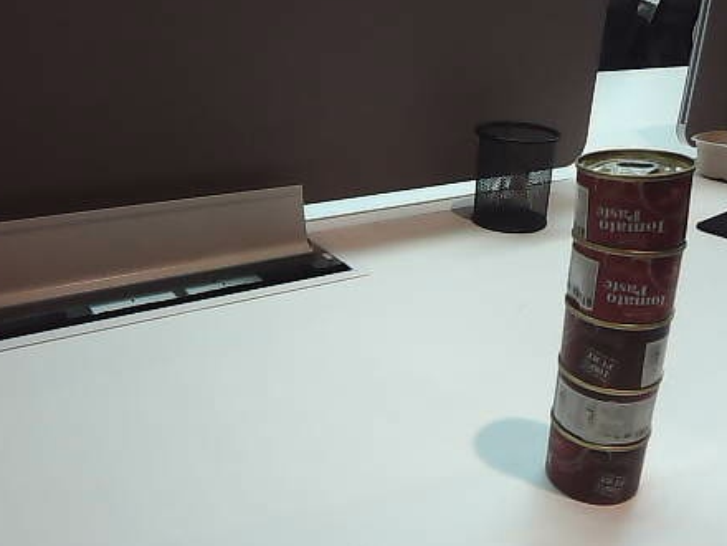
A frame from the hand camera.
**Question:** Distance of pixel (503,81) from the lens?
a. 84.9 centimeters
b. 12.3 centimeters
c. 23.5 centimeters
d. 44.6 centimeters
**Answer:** a.

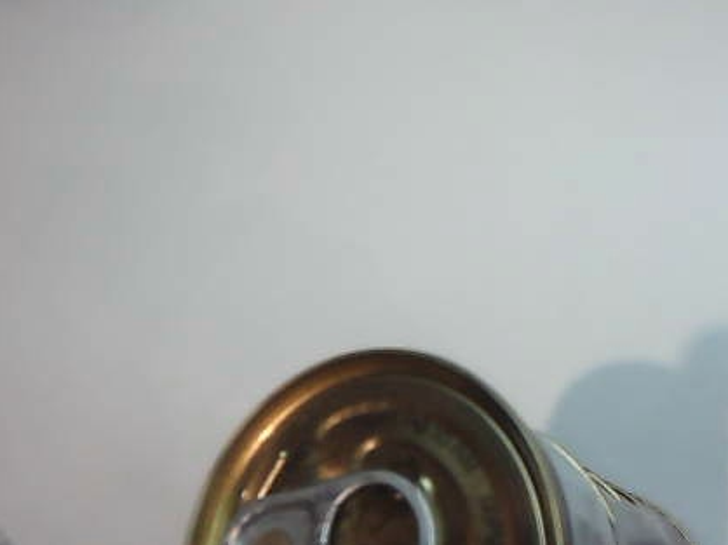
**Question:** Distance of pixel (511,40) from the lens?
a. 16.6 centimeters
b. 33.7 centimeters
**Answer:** b.

